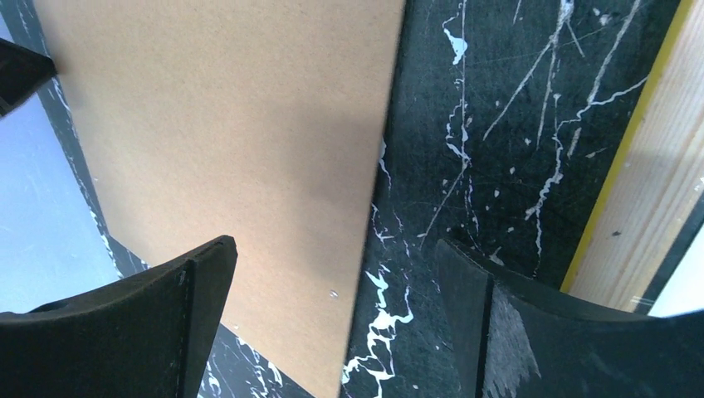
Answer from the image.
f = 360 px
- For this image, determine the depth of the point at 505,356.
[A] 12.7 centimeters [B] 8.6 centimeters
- B
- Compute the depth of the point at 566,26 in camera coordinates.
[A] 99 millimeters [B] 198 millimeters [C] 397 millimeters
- A
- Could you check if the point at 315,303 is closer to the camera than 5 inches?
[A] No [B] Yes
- A
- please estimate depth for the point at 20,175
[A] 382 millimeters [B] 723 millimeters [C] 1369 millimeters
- A
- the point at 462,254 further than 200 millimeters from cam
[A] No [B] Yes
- A
